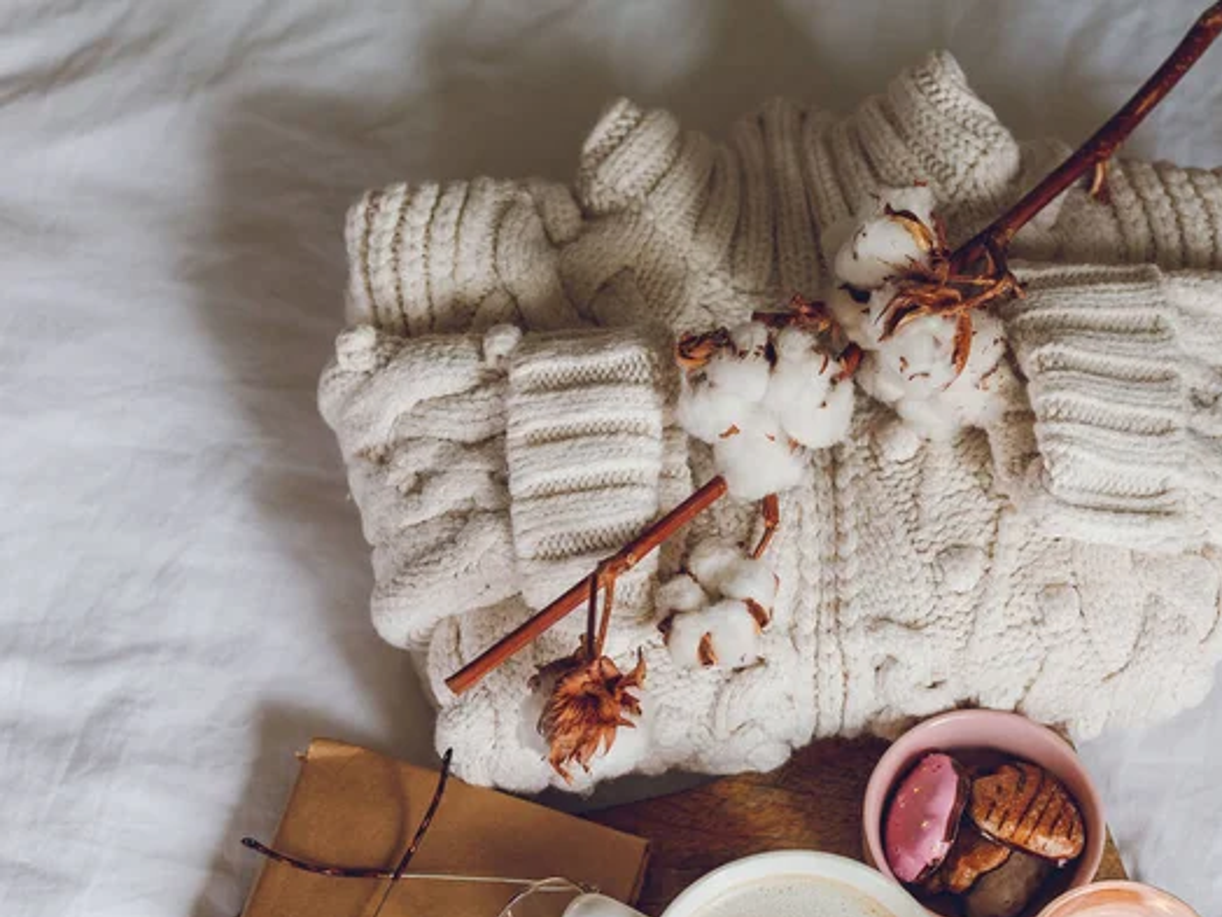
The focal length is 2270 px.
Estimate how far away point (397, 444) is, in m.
0.899
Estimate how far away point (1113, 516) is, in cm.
85.4
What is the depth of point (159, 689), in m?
1.001
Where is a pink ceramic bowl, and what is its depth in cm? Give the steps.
Position in the image: (1003, 743)
Endpoints: (936, 717), (1036, 913)
Size in the image = √((1036 - 936)² + (913 - 717)²) = 220 px
True size ≈ 9.0 cm
Distance = focal length · true size / size in the image = 2270 · 9.0 / 220 = 92.9 cm
